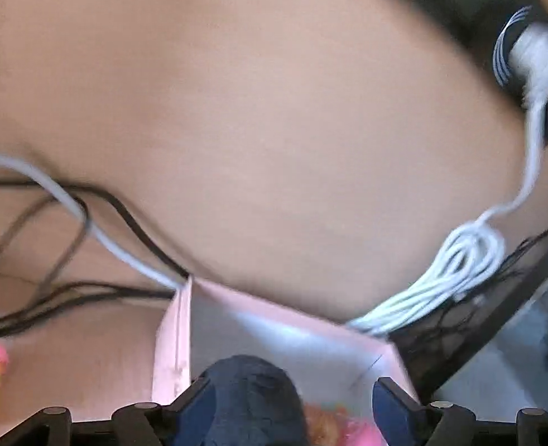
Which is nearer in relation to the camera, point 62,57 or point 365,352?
point 62,57

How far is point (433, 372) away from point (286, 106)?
11.76 inches

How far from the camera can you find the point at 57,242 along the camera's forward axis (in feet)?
0.895

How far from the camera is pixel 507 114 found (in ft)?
1.067

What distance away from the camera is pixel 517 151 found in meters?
0.353

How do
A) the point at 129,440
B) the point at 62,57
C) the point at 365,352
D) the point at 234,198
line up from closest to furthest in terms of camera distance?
the point at 129,440, the point at 62,57, the point at 234,198, the point at 365,352

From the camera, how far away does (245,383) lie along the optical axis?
0.654ft

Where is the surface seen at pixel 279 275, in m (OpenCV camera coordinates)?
(0.005, 0.046, 0.362)

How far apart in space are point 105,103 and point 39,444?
21.3 cm

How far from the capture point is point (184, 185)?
0.287 metres

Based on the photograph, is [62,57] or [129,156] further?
[129,156]

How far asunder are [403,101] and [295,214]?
12.3 centimetres

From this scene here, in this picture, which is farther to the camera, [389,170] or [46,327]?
[389,170]

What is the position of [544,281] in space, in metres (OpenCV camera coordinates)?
(0.246, 0.046, 0.318)

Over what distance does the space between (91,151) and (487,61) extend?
0.289m

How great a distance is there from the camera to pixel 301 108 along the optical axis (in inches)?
11.02

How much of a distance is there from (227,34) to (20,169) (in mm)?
152

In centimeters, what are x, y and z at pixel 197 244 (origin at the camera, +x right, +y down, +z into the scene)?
(-5.8, 1.6, 31.5)

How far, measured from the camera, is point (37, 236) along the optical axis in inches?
10.41

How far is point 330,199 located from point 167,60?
167mm

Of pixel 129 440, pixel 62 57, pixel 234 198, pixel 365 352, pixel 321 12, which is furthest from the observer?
pixel 365 352

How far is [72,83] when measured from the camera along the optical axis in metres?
0.222

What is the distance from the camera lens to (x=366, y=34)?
25.9 centimetres
